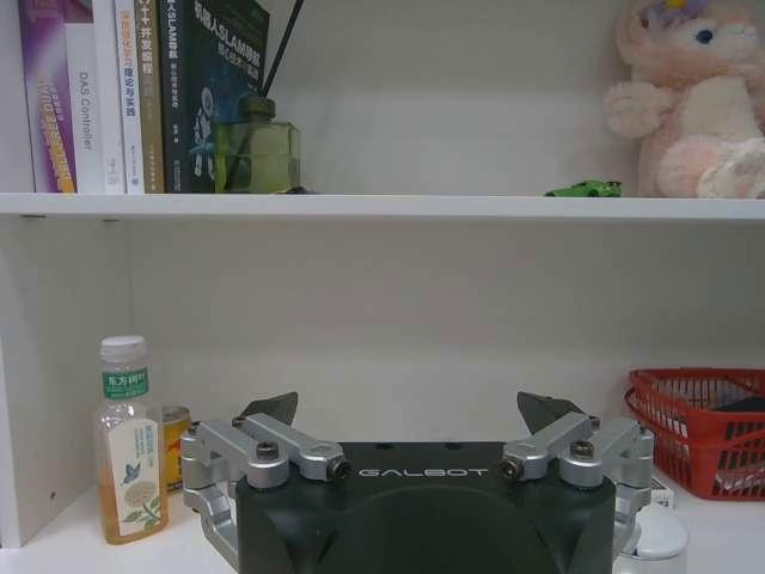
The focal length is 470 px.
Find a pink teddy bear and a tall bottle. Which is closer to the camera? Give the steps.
Pink teddy bear: at (695, 95), depth ~ 55.7 cm
Tall bottle: at (128, 421), depth ~ 46.2 cm
Depths: 46.2 < 55.7
Answer: tall bottle
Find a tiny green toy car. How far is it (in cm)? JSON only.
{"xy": [593, 188], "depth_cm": 49.8}
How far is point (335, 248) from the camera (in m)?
0.672
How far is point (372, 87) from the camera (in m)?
0.648
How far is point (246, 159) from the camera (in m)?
0.535
